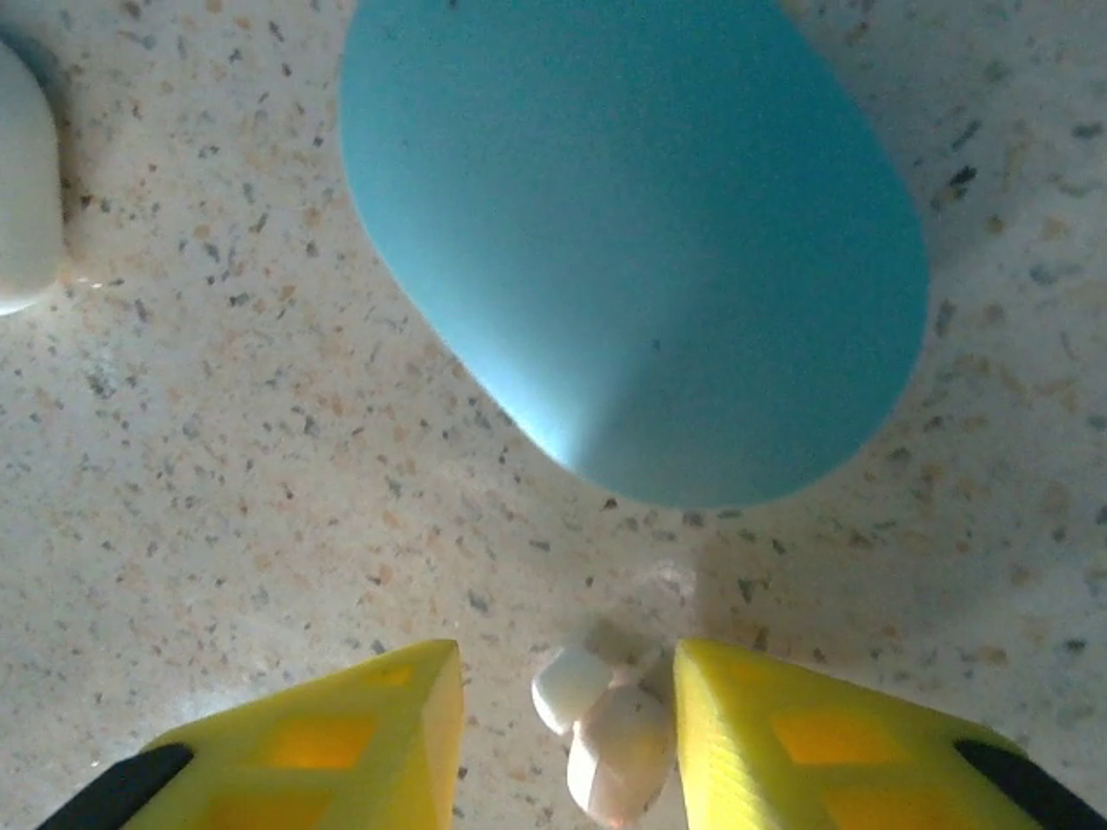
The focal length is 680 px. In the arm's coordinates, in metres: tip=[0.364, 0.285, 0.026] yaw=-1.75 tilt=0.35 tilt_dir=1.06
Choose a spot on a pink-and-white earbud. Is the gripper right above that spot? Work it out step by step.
Pink-and-white earbud: pixel (620, 744)
Where the gripper would land: (594, 616)
Gap right in the picture ≈ 0.007 m
Gap up in the picture ≈ -0.014 m
Picture right, in the arm's axes = (cos(yaw), sin(yaw)) = (cos(-1.75), sin(-1.75)) = (-0.178, -0.984)
Picture up, in the arm's axes = (-sin(yaw), cos(yaw)) = (0.984, -0.178)
Move = gap right × picture right + gap up × picture up = 0.007 × (-0.178, -0.984) + (-0.014) × (0.984, -0.178) = (-0.015, -0.004) m
New position = tip + move = (0.364, 0.285) + (-0.015, -0.004) = (0.349, 0.281) m
Distance to move = √((-0.015)² + (-0.004)²) = 0.016 m
Lined up (within 0.02 m)? 0.016 < 0.02, so yes
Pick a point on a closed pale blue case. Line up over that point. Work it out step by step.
Closed pale blue case: pixel (640, 241)
Where the gripper would land: (594, 616)
Gap right in the picture ≈ 0.007 m
Gap up in the picture ≈ 0.057 m
Picture right, in the arm's axes = (cos(yaw), sin(yaw)) = (cos(-1.75), sin(-1.75)) = (-0.178, -0.984)
Picture up, in the arm's axes = (-sin(yaw), cos(yaw)) = (0.984, -0.178)
Move = gap right × picture right + gap up × picture up = 0.007 × (-0.178, -0.984) + 0.057 × (0.984, -0.178) = (0.055, -0.017) m
New position = tip + move = (0.364, 0.285) + (0.055, -0.017) = (0.419, 0.268) m
Distance to move = √(0.055² + (-0.017)²) = 0.058 m
Already lined up (within 0.02 m)? 0.058 ≥ 0.02, so no
